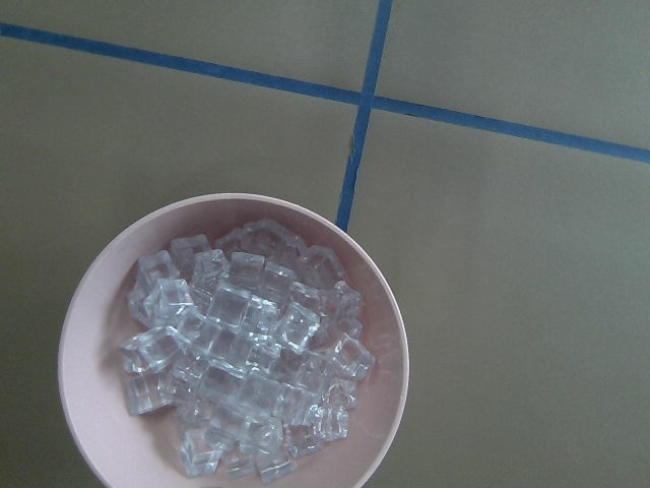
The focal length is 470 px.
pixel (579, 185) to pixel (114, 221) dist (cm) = 36.6
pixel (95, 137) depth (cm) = 36.5
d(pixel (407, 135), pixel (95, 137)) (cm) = 24.3
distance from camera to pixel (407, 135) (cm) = 36.9
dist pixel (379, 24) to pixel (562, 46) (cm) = 14.6
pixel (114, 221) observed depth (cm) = 36.6
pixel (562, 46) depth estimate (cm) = 37.1
